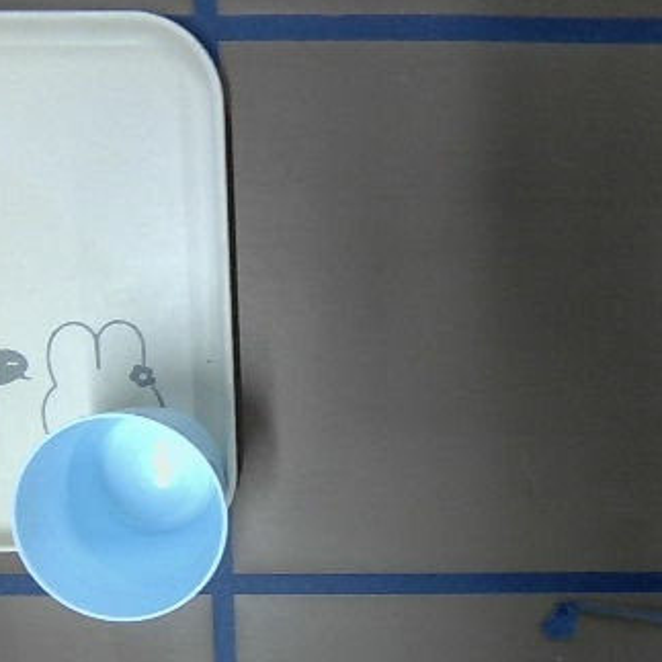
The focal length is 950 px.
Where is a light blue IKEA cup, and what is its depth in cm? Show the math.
Location: (121, 511)
Opposite edges: (15, 514), (226, 514)
Size in pixels = 226 - 15 = 211 px
Real size ≈ 7.9 cm
Depth = focal length * real size / size in pixels = 950 * 7.9 / 211 = 35.6 cm
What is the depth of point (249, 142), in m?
0.378
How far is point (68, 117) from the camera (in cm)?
37.2
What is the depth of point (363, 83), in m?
0.375
